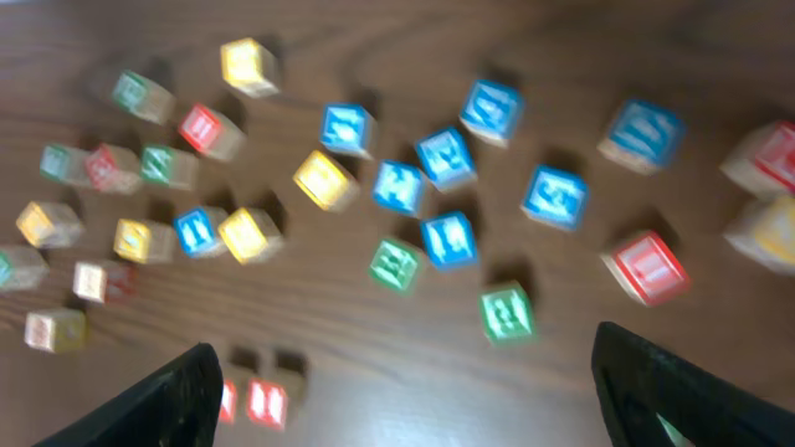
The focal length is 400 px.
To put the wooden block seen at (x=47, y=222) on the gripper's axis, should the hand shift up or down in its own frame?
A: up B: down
B
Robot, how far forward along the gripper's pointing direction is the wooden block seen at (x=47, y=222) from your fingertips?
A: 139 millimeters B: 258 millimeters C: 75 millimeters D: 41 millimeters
B
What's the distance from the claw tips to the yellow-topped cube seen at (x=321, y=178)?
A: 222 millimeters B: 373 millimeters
A
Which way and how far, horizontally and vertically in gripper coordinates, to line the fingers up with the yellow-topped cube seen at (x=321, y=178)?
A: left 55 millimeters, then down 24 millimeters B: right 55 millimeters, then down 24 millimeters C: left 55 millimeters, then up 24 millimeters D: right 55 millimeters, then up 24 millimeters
A
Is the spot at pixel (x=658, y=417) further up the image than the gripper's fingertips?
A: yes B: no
B
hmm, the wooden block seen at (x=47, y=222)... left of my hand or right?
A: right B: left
B
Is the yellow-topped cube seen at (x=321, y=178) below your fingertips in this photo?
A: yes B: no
B
